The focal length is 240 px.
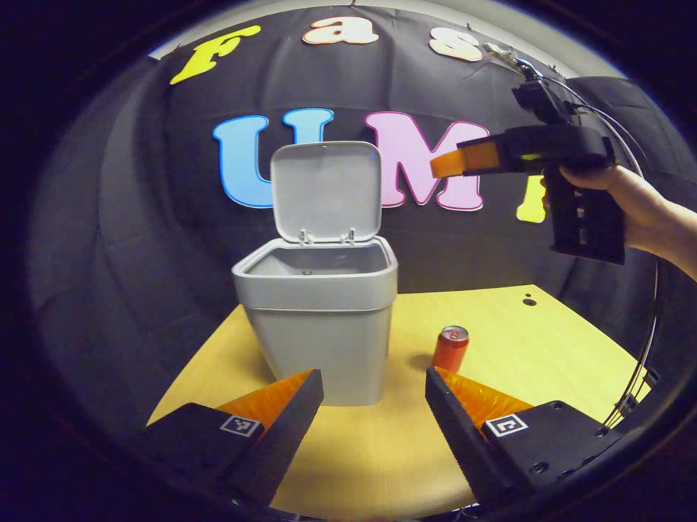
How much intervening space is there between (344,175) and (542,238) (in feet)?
2.527

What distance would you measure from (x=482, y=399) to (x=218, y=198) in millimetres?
716

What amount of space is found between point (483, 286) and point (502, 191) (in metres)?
0.398

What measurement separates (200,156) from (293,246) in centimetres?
47.2

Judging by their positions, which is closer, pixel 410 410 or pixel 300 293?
pixel 300 293

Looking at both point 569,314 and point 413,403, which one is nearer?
point 413,403

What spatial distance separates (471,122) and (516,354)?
72.8cm

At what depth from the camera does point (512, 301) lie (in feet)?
2.110

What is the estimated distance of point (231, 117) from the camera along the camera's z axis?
18.11 inches

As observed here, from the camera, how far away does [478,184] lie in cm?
56.4

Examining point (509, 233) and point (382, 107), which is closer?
point (382, 107)

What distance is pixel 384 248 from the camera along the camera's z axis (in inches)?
14.10

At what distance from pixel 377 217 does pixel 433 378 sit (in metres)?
0.330

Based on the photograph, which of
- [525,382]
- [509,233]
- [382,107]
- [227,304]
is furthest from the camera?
[227,304]

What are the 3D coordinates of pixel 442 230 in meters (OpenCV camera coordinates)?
(0.276, -0.106, 0.639)

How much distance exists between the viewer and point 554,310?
1.795 feet

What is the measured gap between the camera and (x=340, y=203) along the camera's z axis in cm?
39.0

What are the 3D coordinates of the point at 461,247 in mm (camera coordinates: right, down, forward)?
(353, -50, 666)

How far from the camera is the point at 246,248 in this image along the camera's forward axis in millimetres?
649

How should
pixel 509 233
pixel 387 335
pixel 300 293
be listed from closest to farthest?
pixel 300 293, pixel 387 335, pixel 509 233

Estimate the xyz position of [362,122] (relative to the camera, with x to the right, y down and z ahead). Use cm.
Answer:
(2.5, -41.3, 50.5)

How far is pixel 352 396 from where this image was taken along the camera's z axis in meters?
0.328

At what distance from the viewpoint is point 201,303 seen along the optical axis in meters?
0.733
